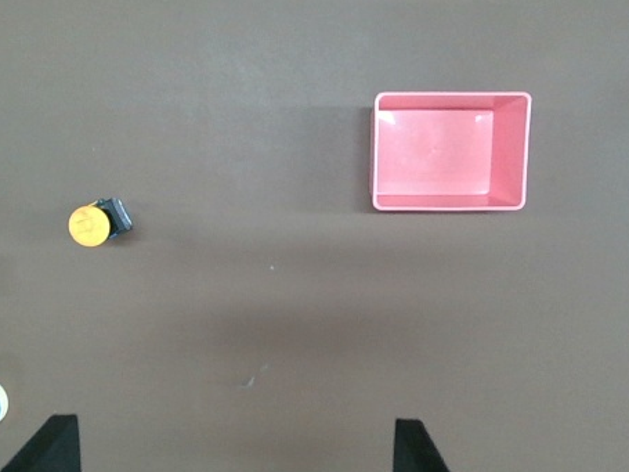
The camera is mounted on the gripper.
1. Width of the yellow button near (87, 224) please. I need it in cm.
3.7 centimeters.
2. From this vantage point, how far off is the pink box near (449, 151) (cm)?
56.7 centimeters.
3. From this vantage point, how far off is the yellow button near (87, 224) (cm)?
50.3 centimeters.
